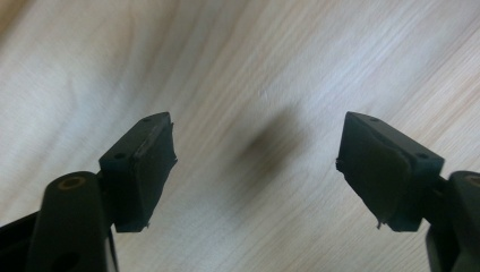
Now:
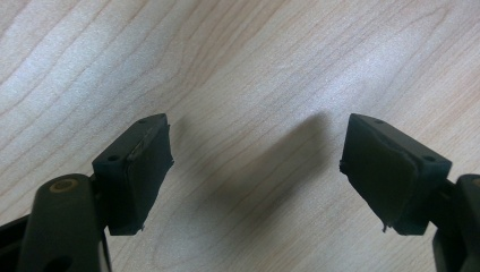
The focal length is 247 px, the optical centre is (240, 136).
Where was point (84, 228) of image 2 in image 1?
on the gripper
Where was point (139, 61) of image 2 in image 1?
hidden
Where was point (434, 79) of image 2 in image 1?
hidden
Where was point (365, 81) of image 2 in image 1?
[308, 164]
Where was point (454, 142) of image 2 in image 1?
hidden
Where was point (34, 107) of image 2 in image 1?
hidden
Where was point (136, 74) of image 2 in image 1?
hidden
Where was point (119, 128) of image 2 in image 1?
hidden
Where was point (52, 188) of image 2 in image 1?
on the gripper
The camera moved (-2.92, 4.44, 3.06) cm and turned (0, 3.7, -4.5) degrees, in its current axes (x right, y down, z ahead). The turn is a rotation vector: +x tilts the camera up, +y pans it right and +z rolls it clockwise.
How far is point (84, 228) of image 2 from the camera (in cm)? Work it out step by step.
In image 1: it moves with the camera, so can't triangulate
Depth by eye ~ 5.3 cm
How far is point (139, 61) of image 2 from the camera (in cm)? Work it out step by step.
In image 1: hidden, so can't triangulate
Depth by eye ~ 10.5 cm
